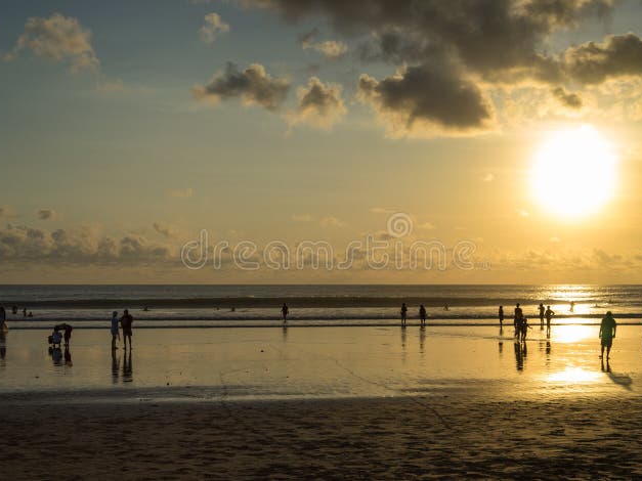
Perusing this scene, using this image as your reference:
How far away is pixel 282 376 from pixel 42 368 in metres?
9.16

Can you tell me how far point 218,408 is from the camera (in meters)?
18.3

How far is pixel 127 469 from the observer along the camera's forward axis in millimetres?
12404

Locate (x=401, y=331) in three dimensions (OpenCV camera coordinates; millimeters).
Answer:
(5616, 6302, 50519)

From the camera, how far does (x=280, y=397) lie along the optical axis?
20151 mm

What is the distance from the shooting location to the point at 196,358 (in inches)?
1210

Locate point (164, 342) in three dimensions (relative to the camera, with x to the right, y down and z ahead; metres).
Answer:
(-8.53, 5.56, 39.90)

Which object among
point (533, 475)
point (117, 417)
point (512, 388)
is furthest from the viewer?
point (512, 388)

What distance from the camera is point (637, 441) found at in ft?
46.5

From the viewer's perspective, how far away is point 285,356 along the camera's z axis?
1251 inches

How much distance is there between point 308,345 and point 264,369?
36.9 ft

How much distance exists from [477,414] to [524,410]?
1.33 metres

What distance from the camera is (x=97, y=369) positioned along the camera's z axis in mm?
26670

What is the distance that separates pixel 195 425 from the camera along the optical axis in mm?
16184

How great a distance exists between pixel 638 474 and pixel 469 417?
17.5ft

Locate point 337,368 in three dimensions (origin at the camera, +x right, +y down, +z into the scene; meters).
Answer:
(0.61, 4.76, 26.99)

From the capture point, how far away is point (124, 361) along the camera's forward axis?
29479mm

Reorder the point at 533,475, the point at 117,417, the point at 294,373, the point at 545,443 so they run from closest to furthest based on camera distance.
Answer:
the point at 533,475 → the point at 545,443 → the point at 117,417 → the point at 294,373

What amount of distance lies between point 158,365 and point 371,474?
17590 mm

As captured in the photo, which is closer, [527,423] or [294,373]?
[527,423]

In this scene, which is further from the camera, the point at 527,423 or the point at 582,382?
the point at 582,382

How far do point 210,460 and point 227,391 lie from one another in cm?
831

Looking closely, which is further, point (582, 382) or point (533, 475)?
point (582, 382)
